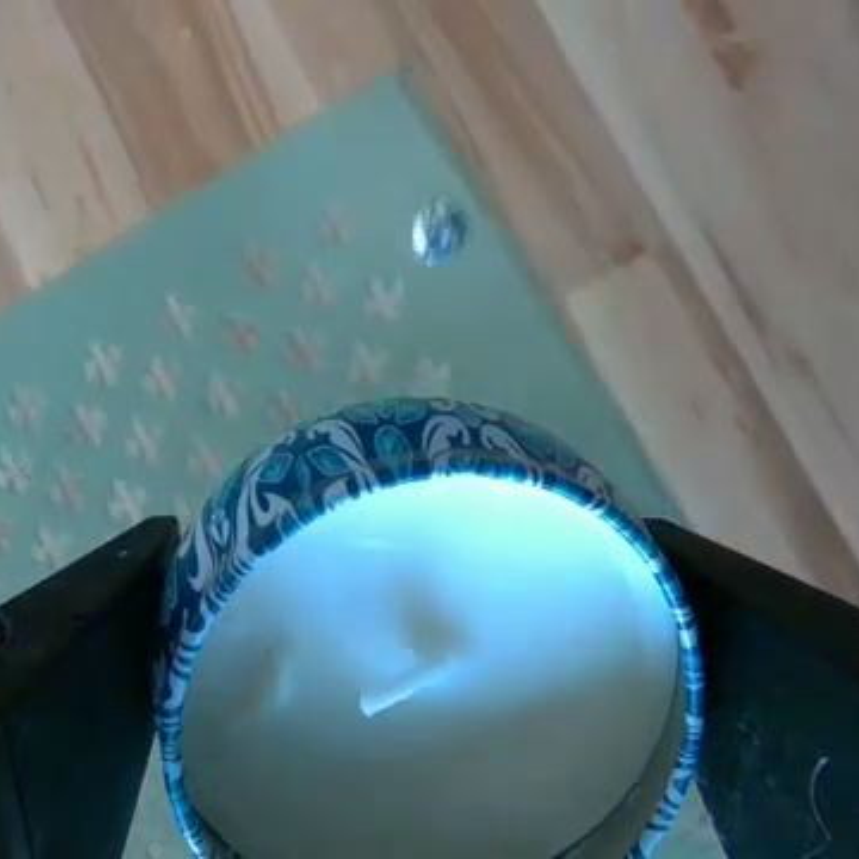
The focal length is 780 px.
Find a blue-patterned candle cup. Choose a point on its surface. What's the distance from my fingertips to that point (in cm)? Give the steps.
Where the fingertips would meet: pixel (413, 572), depth ≈ 11.0 cm
Blue-patterned candle cup: pixel (428, 671), depth ≈ 8.7 cm
Ahead = object depth − fingertip depth = 8.7 − 11.0 = -2.3 cm
Right of the fingertips ≈ 0.0 cm
Down from the fingertips ≈ 0.7 cm
Distance = √(ahead² + right² + down²) = √((-2.3)² + 0.0² + 0.7²) = 2.4 cm
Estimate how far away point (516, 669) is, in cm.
8.8
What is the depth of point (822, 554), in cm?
25.7
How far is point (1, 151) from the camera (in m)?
0.308
